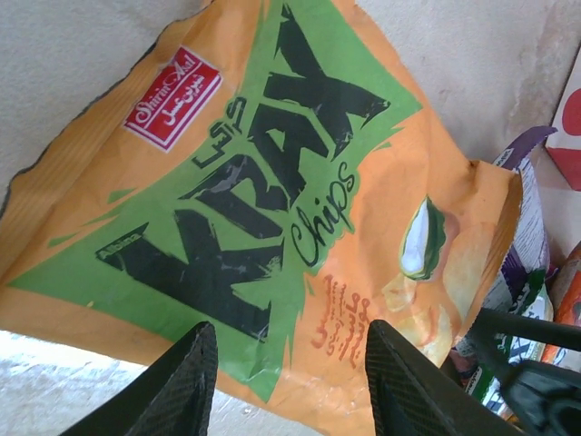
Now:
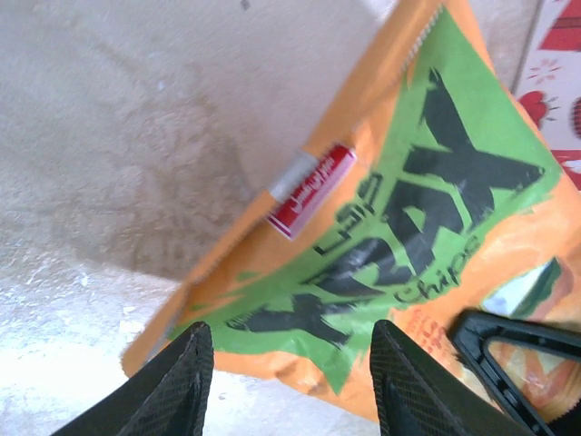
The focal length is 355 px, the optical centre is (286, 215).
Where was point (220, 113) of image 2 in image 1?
hidden
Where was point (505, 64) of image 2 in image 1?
[559, 54]
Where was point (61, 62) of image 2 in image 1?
[81, 28]
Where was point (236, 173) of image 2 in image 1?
hidden
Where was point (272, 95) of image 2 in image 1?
hidden
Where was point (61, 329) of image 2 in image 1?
hidden
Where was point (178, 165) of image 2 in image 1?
hidden
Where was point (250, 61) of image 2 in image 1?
hidden
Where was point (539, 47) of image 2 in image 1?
out of view
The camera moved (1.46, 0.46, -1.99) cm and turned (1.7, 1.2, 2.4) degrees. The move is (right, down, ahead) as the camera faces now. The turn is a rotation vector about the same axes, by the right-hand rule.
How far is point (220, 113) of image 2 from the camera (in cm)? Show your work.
Match in image 1: hidden, so can't triangulate
Estimated depth ≈ 15.9 cm
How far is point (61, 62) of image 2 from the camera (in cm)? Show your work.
Match in image 1: (81, 28)
Lens distortion: small
Without the rotation = (81, 28) rotated by (-1.7, -1.2, -2.4) degrees = (67, 48)
Disparity in y = 48 − 62 = -14 px
Pixels from centre = 48 − 215 = -167 px
Depth = (focal length × move down − pixels from centre × move ahead) / disparity = (355 × 0.46 − (-167) × (-1.99)) / (-14) = (163.3 − 332.33) / (-14) = -169.03 / (-14) = 12.1 cm
